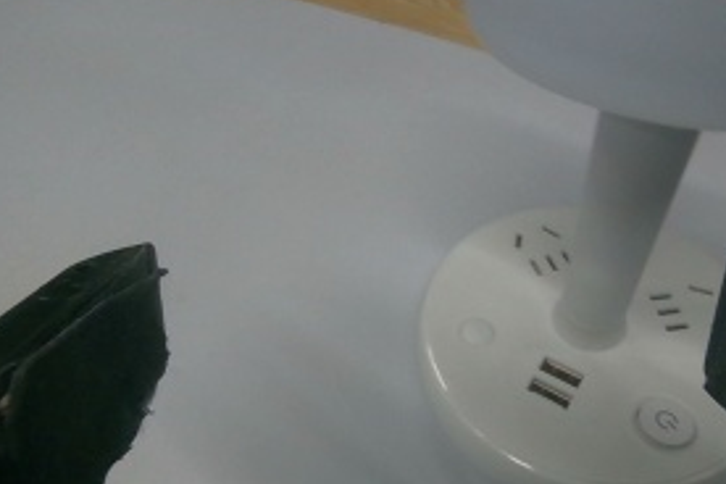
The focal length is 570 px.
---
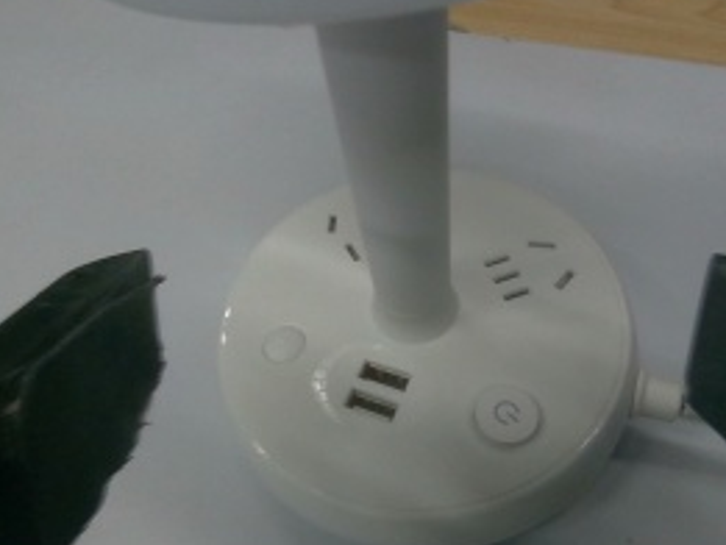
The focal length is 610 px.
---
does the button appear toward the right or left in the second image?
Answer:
Right
